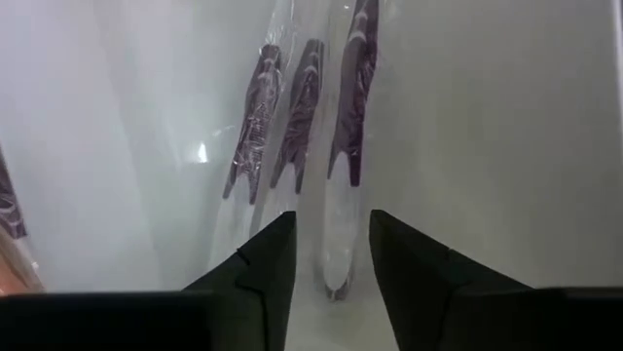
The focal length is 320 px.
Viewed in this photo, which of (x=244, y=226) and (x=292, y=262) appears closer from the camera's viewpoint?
(x=292, y=262)

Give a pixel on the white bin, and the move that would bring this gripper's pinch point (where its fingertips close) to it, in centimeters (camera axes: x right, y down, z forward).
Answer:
(506, 146), offset (7.7, -3.1, 3.0)

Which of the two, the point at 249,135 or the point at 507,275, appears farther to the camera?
the point at 507,275

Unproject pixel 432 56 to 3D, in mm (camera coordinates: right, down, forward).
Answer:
(52, -49, 131)

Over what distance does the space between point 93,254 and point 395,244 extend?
0.394 feet

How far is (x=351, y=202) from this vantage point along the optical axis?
12.7 cm

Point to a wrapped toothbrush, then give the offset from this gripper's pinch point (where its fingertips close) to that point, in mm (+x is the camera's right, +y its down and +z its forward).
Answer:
(343,146), offset (3, -29, 12)

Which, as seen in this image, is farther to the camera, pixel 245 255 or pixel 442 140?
pixel 442 140

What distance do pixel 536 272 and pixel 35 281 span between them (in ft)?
0.714

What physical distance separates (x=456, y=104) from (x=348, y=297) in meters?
0.095

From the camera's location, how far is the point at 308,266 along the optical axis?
130 mm

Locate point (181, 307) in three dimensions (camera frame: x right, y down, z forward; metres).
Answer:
(-0.014, 0.015, 0.035)

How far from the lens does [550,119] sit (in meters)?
0.140

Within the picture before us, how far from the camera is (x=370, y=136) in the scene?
0.130 meters

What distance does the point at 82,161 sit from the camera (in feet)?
0.409

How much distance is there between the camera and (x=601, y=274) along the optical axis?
0.488 ft

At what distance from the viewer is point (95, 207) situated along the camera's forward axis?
0.127 meters

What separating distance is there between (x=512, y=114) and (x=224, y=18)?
128 mm

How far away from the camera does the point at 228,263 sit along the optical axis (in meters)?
0.069
